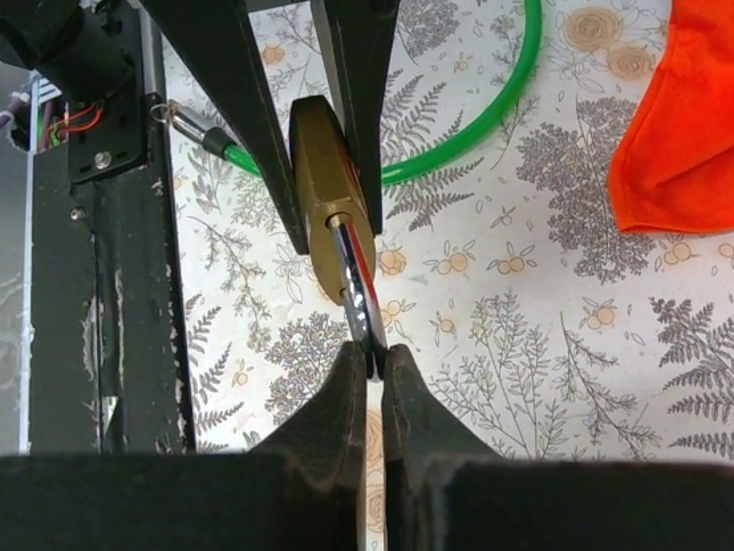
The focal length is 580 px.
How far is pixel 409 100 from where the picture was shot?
42.6 cm

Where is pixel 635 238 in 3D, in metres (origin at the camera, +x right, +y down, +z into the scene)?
(0.163, -0.023, 0.344)

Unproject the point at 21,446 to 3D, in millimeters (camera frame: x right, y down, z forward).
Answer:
(-244, 121, 405)

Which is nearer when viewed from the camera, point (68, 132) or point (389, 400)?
point (389, 400)

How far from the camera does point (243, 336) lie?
15.48 inches

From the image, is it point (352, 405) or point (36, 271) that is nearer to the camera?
point (352, 405)

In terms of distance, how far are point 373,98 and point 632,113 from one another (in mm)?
288

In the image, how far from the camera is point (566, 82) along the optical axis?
395mm

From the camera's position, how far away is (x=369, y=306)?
13.9 cm

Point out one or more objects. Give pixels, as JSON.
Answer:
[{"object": "green cable", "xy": [478, 120]}]

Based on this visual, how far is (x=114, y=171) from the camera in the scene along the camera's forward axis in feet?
1.556

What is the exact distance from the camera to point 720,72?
14.09 inches

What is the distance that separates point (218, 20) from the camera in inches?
4.94

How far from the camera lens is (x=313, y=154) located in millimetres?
153

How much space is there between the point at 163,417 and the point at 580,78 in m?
0.366

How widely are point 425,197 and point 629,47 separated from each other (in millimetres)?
176

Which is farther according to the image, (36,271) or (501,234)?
(36,271)

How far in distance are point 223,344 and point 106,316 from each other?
101 mm
